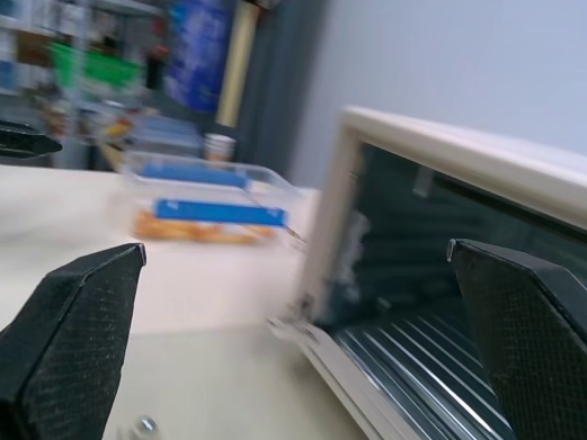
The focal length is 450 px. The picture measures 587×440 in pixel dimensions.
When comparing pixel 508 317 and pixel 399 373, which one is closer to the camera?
pixel 508 317

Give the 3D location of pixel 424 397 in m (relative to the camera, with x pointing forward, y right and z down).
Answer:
(0.271, 0.080, 0.109)

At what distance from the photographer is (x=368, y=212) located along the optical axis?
0.302 meters

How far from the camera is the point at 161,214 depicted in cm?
46.0

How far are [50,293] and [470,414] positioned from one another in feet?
0.863

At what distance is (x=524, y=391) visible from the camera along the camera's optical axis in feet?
0.242

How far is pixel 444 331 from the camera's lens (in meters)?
0.343

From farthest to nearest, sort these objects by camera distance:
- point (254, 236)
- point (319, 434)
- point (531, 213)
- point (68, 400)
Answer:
point (254, 236)
point (319, 434)
point (531, 213)
point (68, 400)

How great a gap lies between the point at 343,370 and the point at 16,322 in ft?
0.796

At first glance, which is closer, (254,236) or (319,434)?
(319,434)

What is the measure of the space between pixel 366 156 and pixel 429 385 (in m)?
0.152

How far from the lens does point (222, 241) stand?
536mm

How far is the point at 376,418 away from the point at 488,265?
0.190 meters

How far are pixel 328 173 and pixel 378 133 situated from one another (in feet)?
0.165

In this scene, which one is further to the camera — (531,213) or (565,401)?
(531,213)

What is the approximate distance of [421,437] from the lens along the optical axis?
23.4 centimetres

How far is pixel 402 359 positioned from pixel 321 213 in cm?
11.5

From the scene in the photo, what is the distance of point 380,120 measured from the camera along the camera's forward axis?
254 mm

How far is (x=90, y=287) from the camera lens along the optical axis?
73 millimetres

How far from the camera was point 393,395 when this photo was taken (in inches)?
10.55

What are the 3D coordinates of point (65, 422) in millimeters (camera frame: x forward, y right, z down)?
(64, -34, 30)

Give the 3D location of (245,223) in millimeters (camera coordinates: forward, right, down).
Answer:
(498, -54, 4)

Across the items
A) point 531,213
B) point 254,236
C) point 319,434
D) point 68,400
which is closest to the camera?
point 68,400
